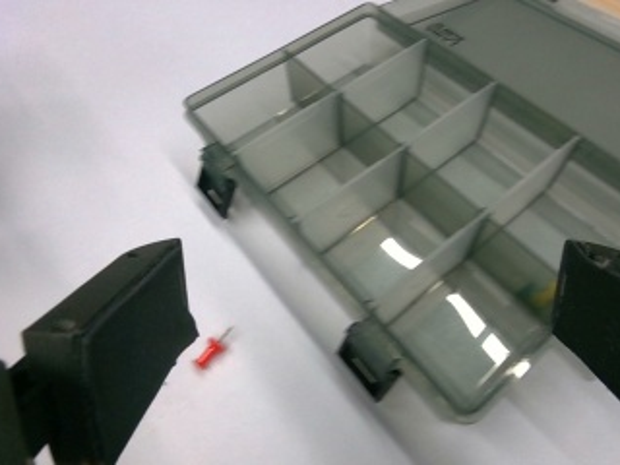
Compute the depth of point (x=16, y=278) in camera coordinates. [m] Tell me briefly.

Point (x=16, y=278) is at a depth of 0.225 meters.

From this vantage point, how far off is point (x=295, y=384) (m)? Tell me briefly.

Point (x=295, y=384) lies at roughly 0.182 meters from the camera.

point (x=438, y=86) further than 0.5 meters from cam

no

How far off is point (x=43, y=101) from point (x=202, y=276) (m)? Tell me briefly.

Measured point to point, point (x=202, y=276) and point (x=43, y=101) are 0.189 meters apart.

